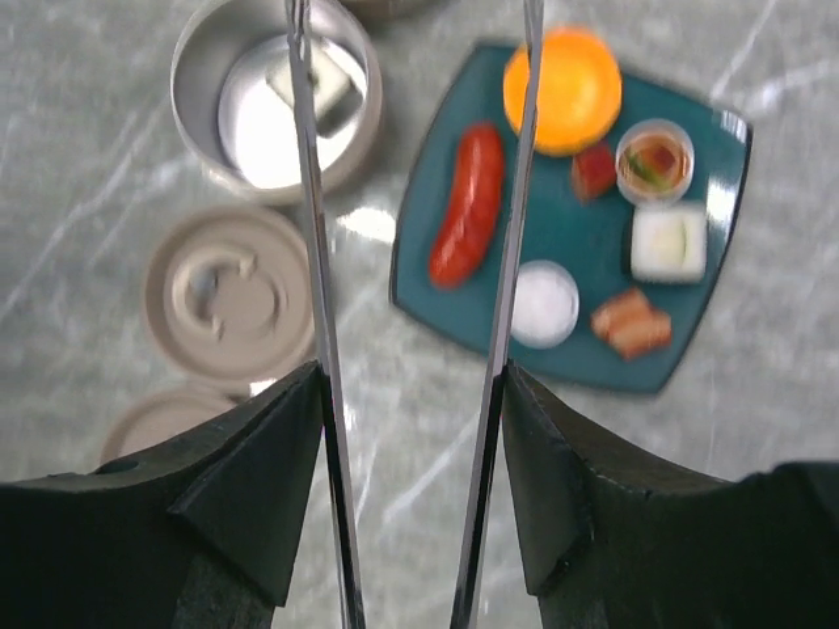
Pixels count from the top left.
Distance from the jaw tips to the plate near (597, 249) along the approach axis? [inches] 5.7 in
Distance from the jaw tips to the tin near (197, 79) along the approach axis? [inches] 8.2 in
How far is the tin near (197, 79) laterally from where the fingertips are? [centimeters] left: 13.0 cm
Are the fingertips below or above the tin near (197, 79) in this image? below
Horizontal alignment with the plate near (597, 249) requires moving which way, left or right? right
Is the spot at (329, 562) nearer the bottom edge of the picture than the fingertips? yes
